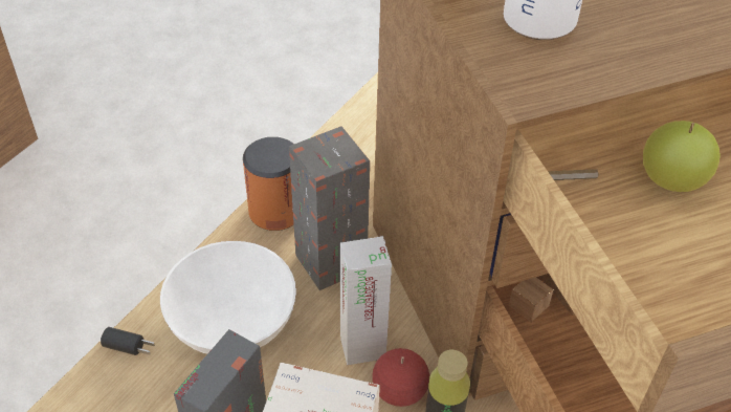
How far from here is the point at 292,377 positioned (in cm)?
90.0

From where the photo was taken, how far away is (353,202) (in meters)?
1.10

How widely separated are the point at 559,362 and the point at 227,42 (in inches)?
78.04

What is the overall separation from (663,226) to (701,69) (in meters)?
0.14

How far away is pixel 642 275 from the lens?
795mm

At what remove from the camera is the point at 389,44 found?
100.1 centimetres

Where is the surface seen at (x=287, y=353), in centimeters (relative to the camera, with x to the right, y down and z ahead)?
(-9.4, 17.7, 112.1)

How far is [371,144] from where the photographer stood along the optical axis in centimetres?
136.5

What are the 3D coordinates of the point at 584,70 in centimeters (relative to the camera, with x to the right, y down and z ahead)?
(18.7, -11.6, 81.3)

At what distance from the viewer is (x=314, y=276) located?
1179mm

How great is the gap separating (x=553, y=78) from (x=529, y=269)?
0.659ft

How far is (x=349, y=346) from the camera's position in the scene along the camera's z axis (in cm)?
108.3

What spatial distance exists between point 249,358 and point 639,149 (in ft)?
1.39

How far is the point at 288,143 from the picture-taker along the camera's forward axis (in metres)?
1.21

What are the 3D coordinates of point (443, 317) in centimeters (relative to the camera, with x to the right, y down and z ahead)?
(8.8, 12.5, 106.2)

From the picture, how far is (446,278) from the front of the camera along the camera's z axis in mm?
1016
